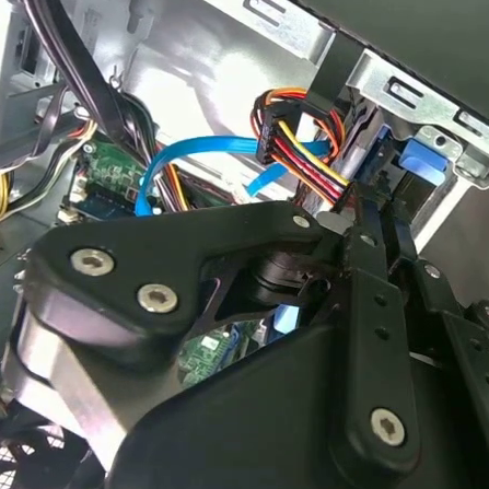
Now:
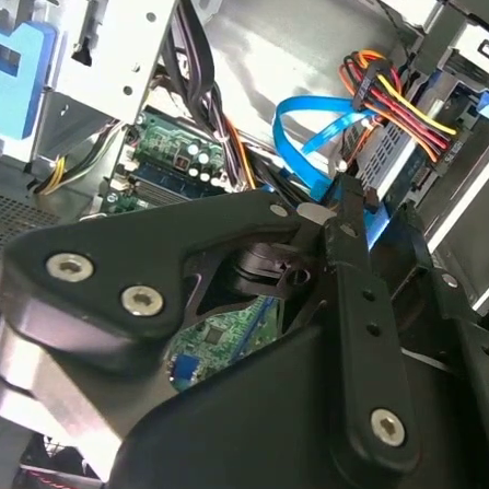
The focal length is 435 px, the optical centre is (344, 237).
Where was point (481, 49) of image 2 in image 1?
[390, 89]
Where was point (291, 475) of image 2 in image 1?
on the gripper
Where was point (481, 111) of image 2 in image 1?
[404, 162]
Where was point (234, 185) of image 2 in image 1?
hidden
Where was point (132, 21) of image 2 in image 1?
out of view
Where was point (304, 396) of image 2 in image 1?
on the gripper
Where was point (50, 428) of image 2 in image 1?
on the gripper
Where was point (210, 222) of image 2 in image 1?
on the gripper
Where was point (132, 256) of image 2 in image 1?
on the gripper
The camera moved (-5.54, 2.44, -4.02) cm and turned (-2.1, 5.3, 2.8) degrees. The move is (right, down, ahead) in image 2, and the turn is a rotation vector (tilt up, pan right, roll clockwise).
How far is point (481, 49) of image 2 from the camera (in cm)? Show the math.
In image 1: (390, 89)
Lens distortion: small
Corrected for the turn = (390, 89) rotated by (2.1, -5.3, -2.8) degrees = (342, 71)
Shift in x = 342 − 481 = -139 px
Pixels from centre = 342 − 344 = -2 px
Depth = (focal length × move right − pixels from centre × move ahead) / shift = (435 × (-5.54) − (-2) × (-4.02)) / (-139) = (-2409.9 − 8.04) / (-139) = -2417.94 / (-139) = 17.4 cm
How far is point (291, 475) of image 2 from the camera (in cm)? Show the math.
In image 1: it moves with the camera, so can't triangulate
Depth by eye ≈ 6.0 cm
